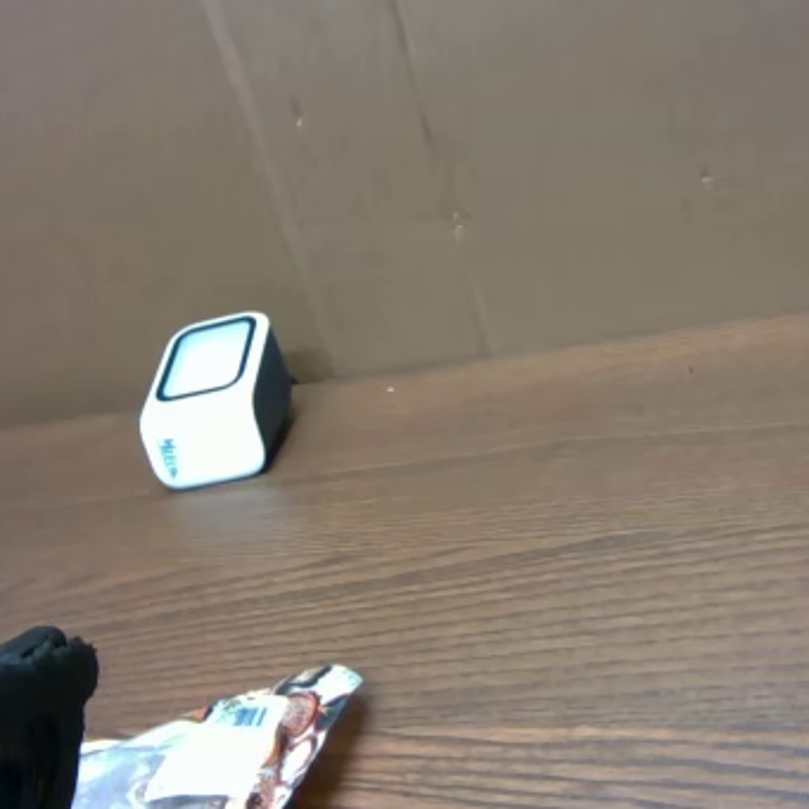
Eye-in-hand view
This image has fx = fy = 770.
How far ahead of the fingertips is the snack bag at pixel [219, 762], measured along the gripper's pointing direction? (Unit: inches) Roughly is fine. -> Still 5 in.
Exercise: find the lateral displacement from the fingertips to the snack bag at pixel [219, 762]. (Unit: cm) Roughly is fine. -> From here, 10 cm left.
